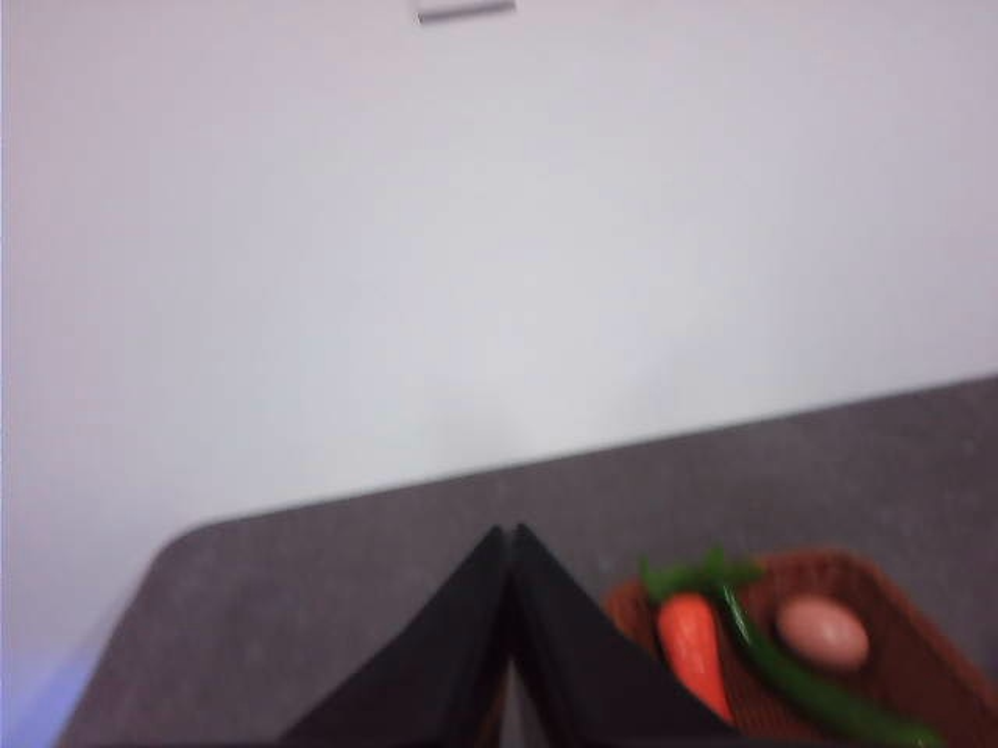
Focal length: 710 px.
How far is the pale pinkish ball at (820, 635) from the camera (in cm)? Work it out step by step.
Real span ≈ 4.5 cm
Endpoints: (806, 660), (839, 603)
Span in the image = √((839 − 806)² + (660 − 603)²) = 66 px
Distance from the camera = focal length × real span / span in the image = 710 × 4.5 / 66 = 48.4 cm
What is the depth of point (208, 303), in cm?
70.0
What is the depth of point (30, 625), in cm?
80.0
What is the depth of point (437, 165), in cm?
68.3
